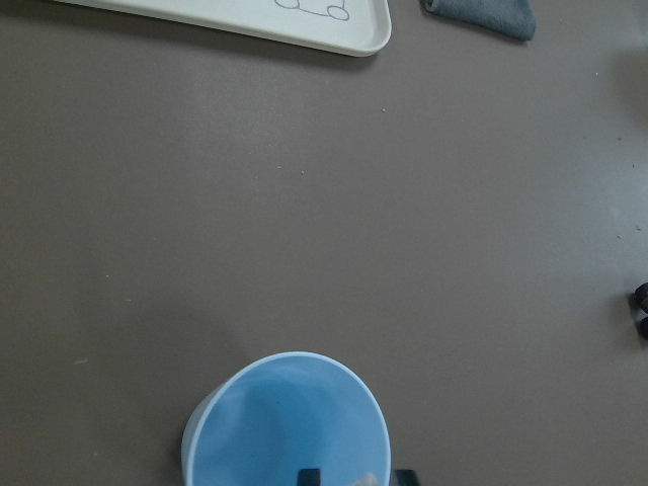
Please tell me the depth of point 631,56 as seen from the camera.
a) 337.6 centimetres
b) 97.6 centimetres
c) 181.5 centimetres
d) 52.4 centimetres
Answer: d
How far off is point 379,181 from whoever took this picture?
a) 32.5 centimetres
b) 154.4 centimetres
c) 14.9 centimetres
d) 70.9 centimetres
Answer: a
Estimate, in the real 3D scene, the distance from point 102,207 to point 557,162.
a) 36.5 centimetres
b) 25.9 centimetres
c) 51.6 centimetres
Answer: a
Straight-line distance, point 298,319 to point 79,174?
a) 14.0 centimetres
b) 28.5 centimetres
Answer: a
